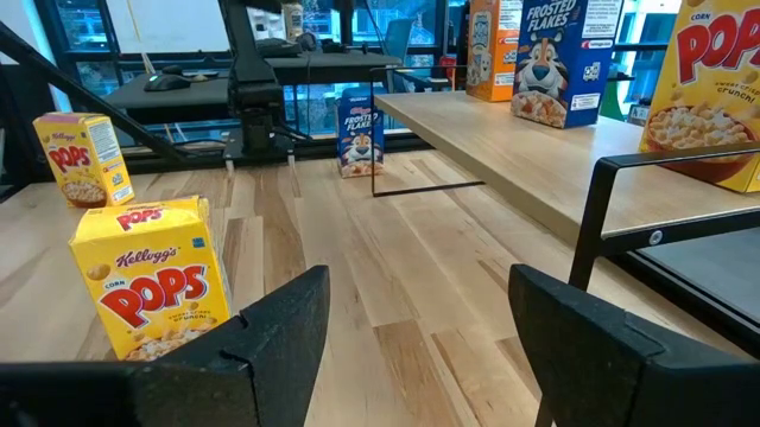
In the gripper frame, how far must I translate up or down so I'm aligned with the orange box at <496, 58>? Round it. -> up 3 inches
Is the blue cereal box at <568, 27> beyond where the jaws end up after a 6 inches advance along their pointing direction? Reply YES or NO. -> YES
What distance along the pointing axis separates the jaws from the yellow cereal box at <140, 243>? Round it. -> roughly 4 inches
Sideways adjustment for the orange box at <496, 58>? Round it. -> right 4 inches
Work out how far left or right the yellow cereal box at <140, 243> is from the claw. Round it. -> left 6 inches
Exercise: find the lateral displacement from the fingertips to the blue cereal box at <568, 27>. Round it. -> right 5 inches
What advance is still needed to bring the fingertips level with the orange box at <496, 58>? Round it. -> roughly 15 inches
